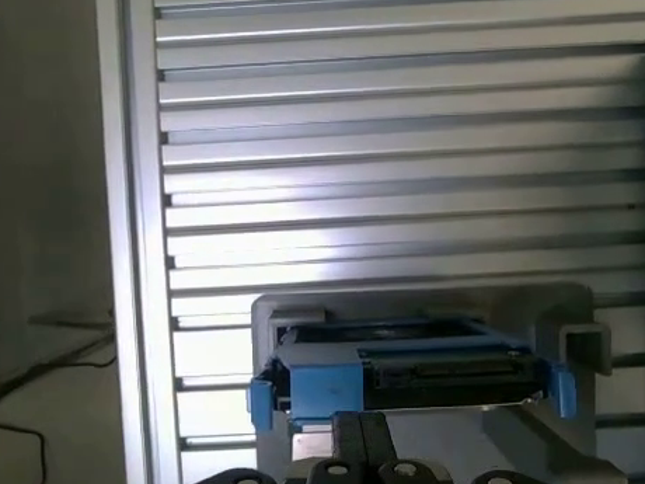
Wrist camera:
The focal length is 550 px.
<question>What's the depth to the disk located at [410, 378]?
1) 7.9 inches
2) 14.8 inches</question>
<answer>1) 7.9 inches</answer>
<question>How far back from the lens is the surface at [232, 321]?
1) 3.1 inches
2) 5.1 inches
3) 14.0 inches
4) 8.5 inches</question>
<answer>3) 14.0 inches</answer>
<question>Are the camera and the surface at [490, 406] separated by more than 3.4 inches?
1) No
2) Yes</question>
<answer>2) Yes</answer>
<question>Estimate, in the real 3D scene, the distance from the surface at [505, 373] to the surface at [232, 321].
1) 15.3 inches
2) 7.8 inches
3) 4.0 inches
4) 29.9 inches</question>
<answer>2) 7.8 inches</answer>
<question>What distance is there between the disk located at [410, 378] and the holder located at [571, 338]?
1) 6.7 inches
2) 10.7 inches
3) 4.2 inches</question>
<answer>1) 6.7 inches</answer>
